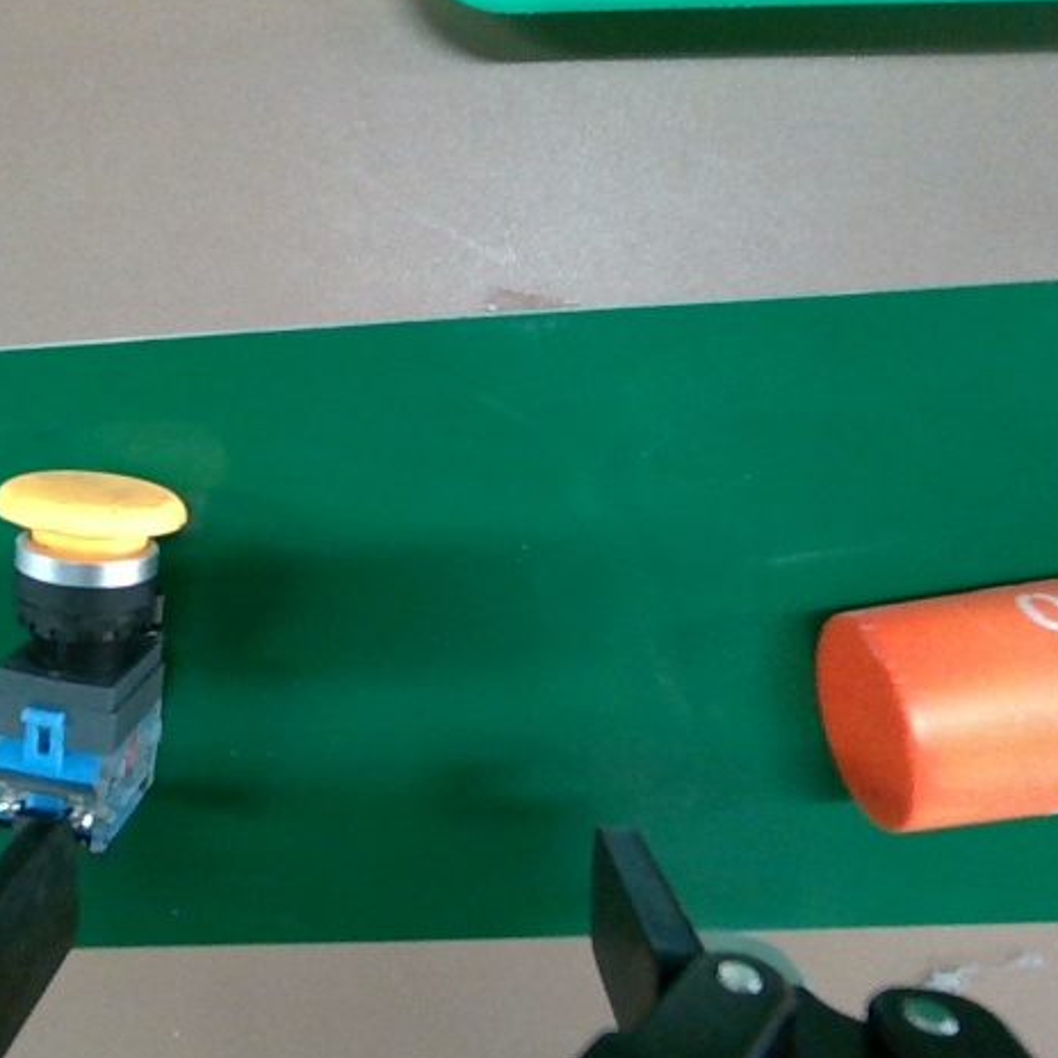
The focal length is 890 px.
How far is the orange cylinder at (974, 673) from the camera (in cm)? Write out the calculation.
True size ≈ 4.6 cm
Edges: (965, 594), (993, 820)
Size in pixels = sqrt((993 - 965)^2 + (820 - 594)^2) = 228 px
Depth = focal length * true size / size in pixels = 890 * 4.6 / 228 = 18.0 cm
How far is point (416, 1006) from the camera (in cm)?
29.6
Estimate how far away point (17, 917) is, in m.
0.127
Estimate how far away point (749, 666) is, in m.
0.203
